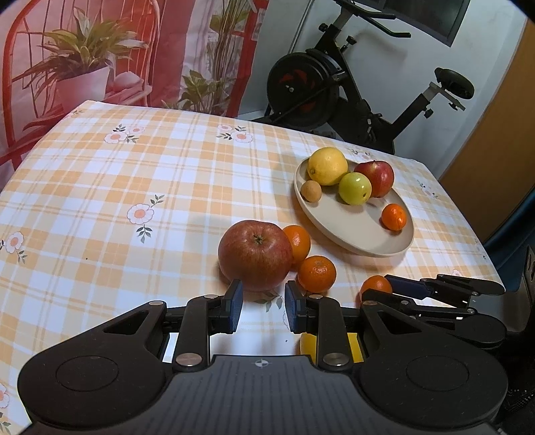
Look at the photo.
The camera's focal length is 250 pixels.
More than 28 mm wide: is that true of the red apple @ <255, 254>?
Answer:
yes
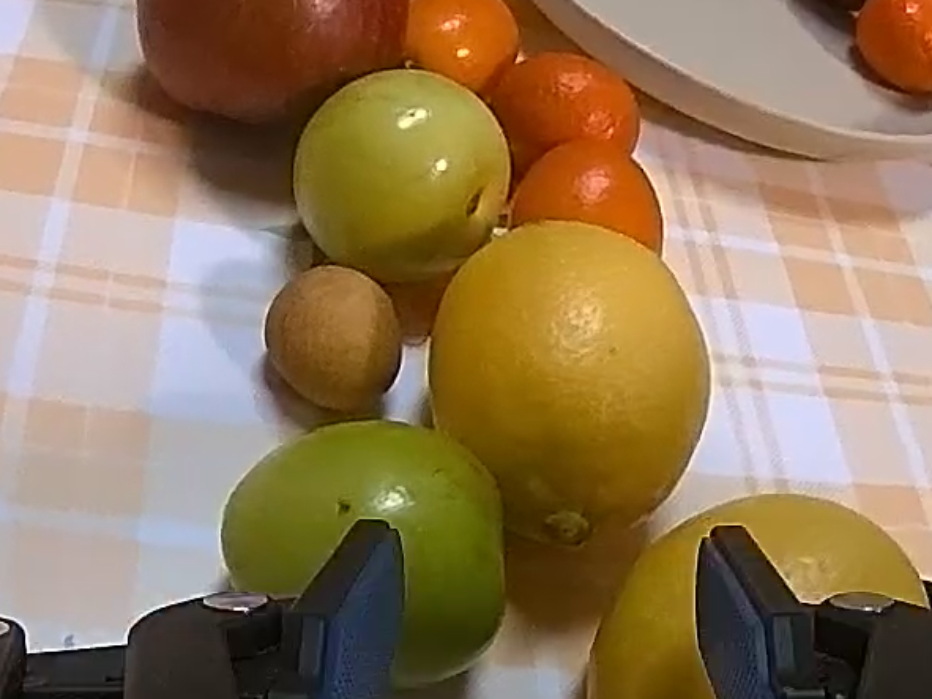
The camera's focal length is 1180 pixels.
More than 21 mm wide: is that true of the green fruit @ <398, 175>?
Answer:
yes
